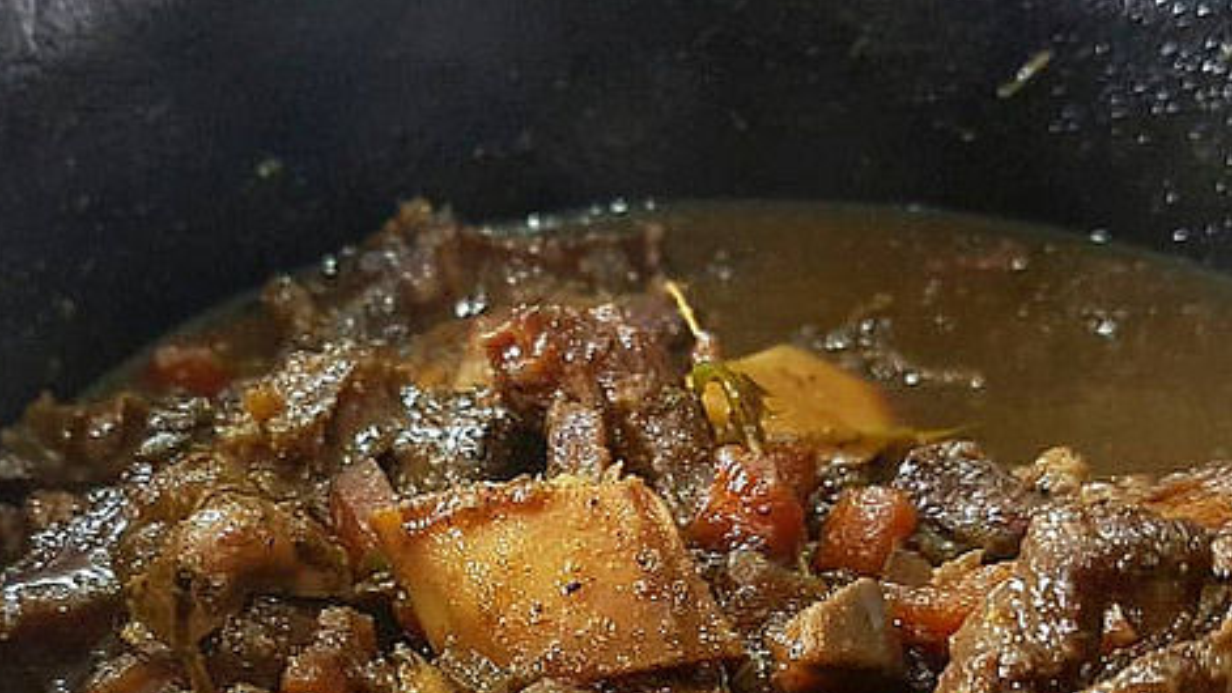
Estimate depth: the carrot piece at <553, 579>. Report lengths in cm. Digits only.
32.0
